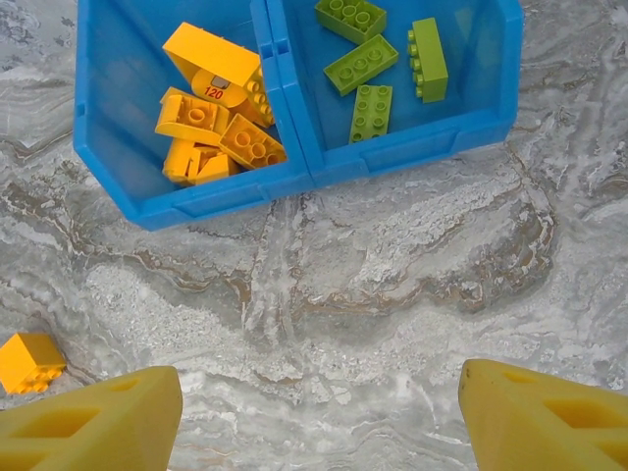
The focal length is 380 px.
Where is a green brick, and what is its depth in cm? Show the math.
Pixel: (371, 58)
Edges: (334, 83), (390, 45)
Size in pixels = √((390 − 334)² + (83 − 45)²) = 68 px
Actual size ≈ 6.3 cm
Distance = focal length × actual size / size in pixels = 380 × 6.3 / 68 = 35.2 cm
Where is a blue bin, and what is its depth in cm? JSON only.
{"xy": [481, 31], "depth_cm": 27.0}
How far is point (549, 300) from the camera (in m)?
0.281
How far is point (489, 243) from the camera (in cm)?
30.1
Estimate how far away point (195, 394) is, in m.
0.311
